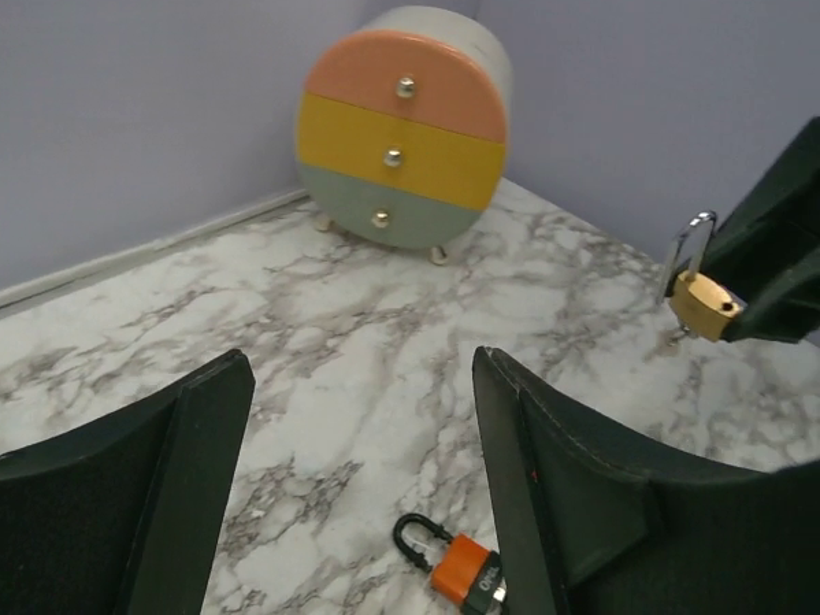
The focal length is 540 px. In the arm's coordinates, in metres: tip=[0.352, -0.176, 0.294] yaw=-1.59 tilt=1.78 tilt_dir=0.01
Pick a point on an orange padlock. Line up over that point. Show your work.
Orange padlock: pixel (468, 574)
Where the gripper would land: below the image
Error right in the image ≈ 0.107 m
Error up in the image ≈ 0.061 m
Image right, in the arm's axes = (cos(yaw), sin(yaw)) = (cos(-1.59), sin(-1.59)) = (-0.019, -1.000)
Image up, in the arm's axes = (-sin(yaw), cos(yaw)) = (1.000, -0.019)
Move = error right × image right + error up × image up = 0.107 × (-0.019, -1.000) + 0.061 × (1.000, -0.019) = (0.059, -0.108) m
New position = tip + move = (0.352, -0.176) + (0.059, -0.108) = (0.411, -0.284) m
Distance to move = √(0.059² + (-0.108)²) = 0.123 m
Already lined up (within 0.02 m)? 0.123 ≥ 0.02, so no
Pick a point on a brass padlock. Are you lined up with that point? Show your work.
Brass padlock: pixel (705, 307)
Where the gripper would land: below the image
Error right in the image ≈ 0.162 m
Error up in the image ≈ 0.084 m
Image right, in the arm's axes = (cos(yaw), sin(yaw)) = (cos(-1.59), sin(-1.59)) = (-0.019, -1.000)
Image up, in the arm's axes = (-sin(yaw), cos(yaw)) = (1.000, -0.019)
Move = error right × image right + error up × image up = 0.162 × (-0.019, -1.000) + 0.084 × (1.000, -0.019) = (0.081, -0.164) m
New position = tip + move = (0.352, -0.176) + (0.081, -0.164) = (0.433, -0.340) m
Distance to move = √(0.081² + (-0.164)²) = 0.183 m
Lined up (within 0.02 m)? 0.183 ≥ 0.02, so no
